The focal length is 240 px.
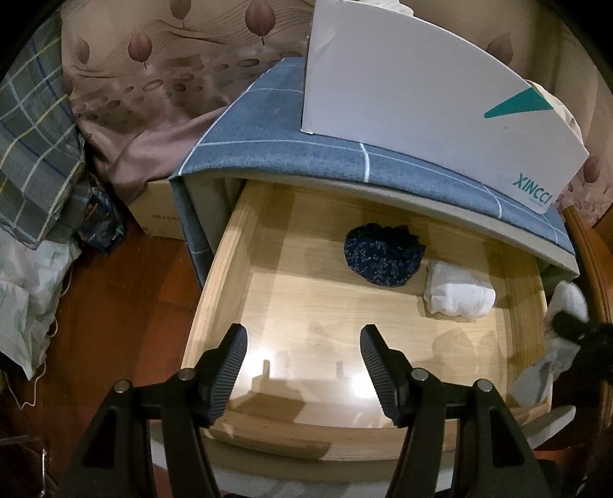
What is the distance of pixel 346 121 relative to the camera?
0.145 metres

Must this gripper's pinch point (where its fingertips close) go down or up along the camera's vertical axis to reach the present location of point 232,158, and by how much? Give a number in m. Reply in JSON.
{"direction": "up", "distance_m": 0.101}

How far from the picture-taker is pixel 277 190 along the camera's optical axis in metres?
0.300

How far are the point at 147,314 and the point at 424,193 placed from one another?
0.630 metres

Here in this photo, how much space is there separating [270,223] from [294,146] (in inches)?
5.59

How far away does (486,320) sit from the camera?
242 millimetres

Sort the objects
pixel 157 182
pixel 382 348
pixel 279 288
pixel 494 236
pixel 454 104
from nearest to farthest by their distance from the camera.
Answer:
pixel 382 348
pixel 454 104
pixel 494 236
pixel 279 288
pixel 157 182

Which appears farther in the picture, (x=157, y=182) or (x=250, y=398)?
(x=157, y=182)

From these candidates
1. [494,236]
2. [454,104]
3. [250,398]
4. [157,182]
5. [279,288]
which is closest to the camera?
[454,104]

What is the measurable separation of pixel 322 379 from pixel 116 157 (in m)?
0.689

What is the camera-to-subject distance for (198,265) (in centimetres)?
26.4

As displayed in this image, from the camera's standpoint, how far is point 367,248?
0.236 m

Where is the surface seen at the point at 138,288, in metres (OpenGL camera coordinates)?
(-0.452, -0.068, -0.533)

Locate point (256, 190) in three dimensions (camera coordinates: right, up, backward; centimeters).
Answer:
(-4.5, 7.2, -21.9)

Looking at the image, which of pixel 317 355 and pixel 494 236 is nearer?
pixel 494 236

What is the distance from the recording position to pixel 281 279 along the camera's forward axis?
247 millimetres

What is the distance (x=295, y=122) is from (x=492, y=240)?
1.173 feet

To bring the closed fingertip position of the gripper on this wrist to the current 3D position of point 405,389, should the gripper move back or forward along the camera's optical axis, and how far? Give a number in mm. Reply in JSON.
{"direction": "back", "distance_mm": 68}

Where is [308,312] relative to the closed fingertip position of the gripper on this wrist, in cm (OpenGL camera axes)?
(0.6, -1.3, -10.3)

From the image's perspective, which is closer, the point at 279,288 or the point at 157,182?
the point at 279,288

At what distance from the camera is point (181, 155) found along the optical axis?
0.417 meters

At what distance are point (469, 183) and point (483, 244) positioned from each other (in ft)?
0.737

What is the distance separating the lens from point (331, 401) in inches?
7.57

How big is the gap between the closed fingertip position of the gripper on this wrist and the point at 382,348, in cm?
5.5

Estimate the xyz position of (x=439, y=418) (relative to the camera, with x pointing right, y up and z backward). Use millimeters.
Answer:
(38, -43, -46)

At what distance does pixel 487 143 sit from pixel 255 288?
0.841ft

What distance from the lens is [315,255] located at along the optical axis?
0.265 metres
